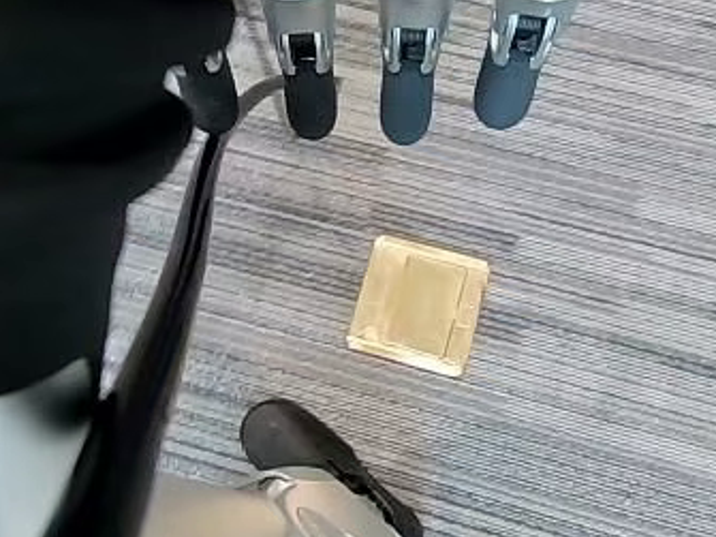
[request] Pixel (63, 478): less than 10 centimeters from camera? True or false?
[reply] true
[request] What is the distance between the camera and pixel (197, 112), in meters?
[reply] 0.17
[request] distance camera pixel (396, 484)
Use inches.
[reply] 22
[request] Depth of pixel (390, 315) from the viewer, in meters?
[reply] 0.58
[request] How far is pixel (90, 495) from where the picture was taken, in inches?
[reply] 3
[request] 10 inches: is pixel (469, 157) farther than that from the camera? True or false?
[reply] true
